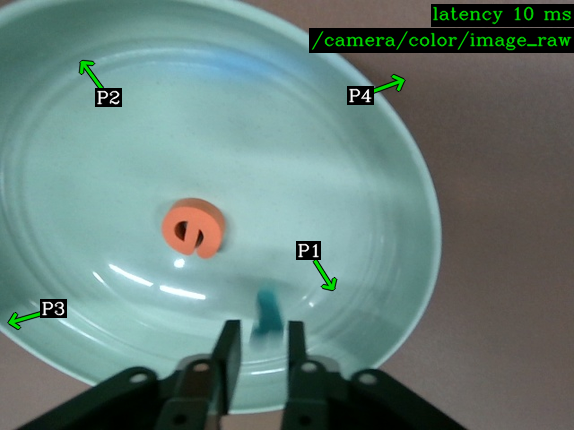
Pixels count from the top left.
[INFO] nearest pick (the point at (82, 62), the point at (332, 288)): point at (82, 62)
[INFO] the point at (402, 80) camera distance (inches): 4.8
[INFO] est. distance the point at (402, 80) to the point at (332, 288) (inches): 3.7
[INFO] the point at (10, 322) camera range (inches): 6.4
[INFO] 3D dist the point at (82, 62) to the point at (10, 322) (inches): 5.1
